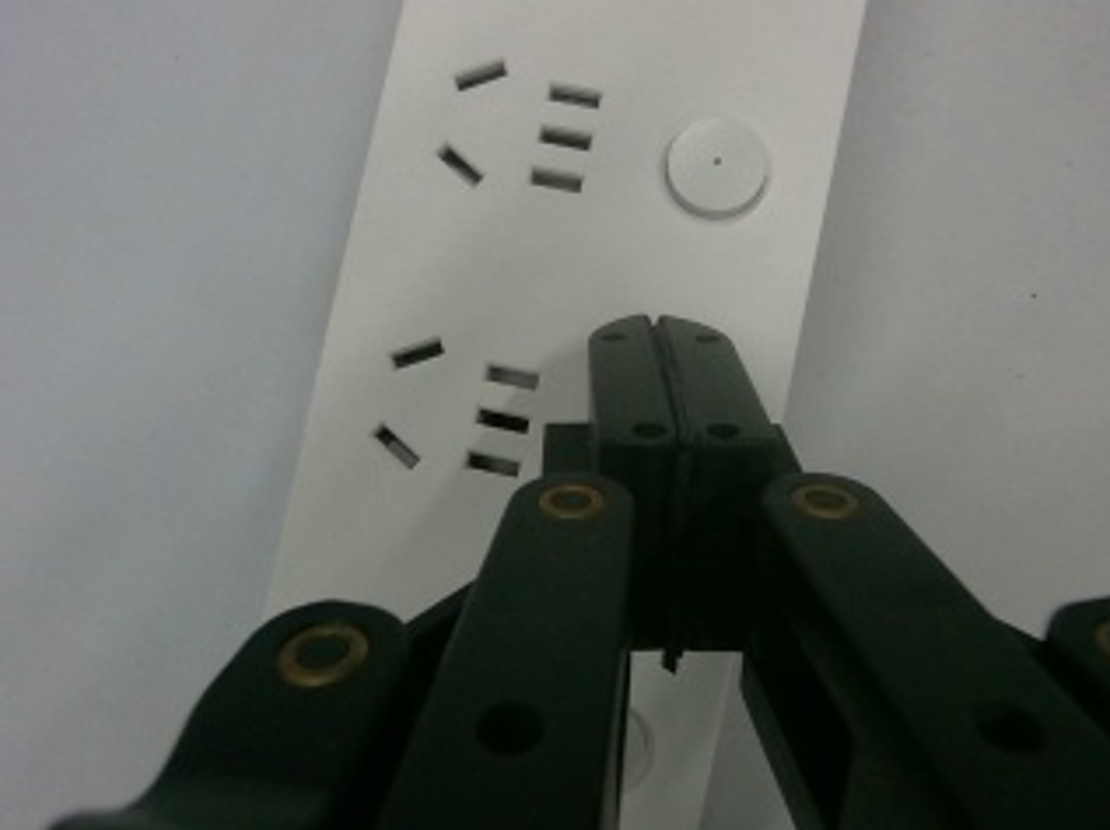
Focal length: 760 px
How wide is the round button, so I know how far to open the claw? (in meters)
0.015 m
From the camera, how far is the round button?
a. 0.024 m b. 0.052 m c. 0.112 m d. 0.243 m
c
